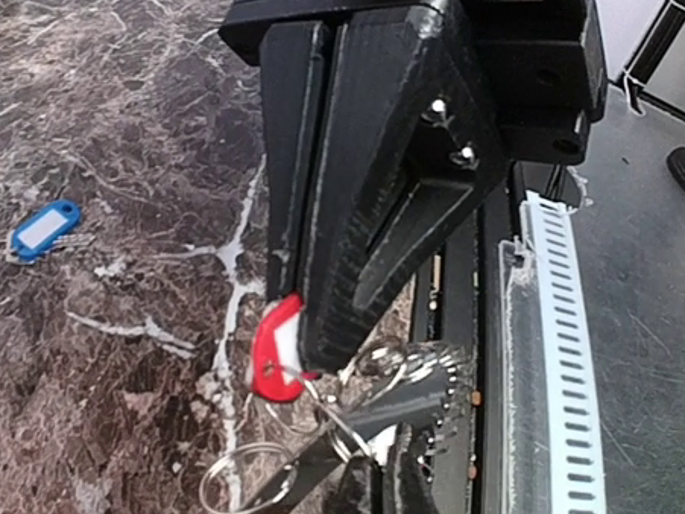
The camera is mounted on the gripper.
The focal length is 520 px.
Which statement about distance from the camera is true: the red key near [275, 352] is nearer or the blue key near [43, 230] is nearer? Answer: the red key is nearer
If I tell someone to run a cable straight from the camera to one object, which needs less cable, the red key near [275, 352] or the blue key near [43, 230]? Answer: the red key
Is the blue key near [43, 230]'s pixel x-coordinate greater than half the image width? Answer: no
